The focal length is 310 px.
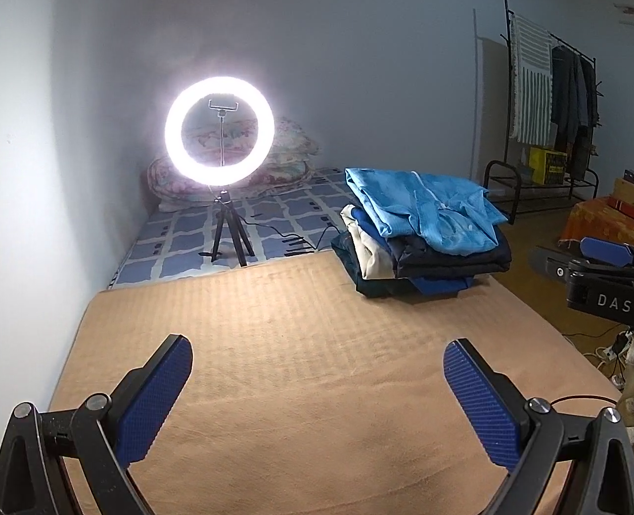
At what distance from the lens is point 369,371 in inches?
17.81

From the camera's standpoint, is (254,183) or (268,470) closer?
(268,470)

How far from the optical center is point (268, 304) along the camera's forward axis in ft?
1.998

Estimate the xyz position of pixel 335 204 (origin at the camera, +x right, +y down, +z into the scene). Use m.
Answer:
(0.069, -0.202, 1.152)

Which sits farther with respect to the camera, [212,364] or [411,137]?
[411,137]

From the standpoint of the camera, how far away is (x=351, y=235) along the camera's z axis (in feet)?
2.197

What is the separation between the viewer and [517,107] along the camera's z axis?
57.61 inches

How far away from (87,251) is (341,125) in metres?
1.455

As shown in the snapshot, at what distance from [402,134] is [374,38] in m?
0.638

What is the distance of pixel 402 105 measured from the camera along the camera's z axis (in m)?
1.673

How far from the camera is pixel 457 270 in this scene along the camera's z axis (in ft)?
1.773

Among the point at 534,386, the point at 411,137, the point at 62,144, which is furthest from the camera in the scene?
the point at 411,137

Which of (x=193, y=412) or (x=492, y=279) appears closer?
(x=193, y=412)

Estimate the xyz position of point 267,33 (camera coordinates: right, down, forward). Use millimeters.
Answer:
(-255, -1170, 1274)

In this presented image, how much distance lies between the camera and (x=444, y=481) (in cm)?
27.8

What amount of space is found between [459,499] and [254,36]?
1827mm

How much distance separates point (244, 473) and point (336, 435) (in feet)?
0.431

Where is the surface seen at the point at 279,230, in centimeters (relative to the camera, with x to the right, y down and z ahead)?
(-11.7, -8.5, 95.6)

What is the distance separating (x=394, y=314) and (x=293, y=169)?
862mm

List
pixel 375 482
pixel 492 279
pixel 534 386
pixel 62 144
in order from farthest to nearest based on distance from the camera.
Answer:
pixel 492 279 → pixel 62 144 → pixel 534 386 → pixel 375 482

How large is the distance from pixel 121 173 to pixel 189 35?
2.957ft

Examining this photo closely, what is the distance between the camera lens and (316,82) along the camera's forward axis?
1.481 m

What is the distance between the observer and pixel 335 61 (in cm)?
144.5
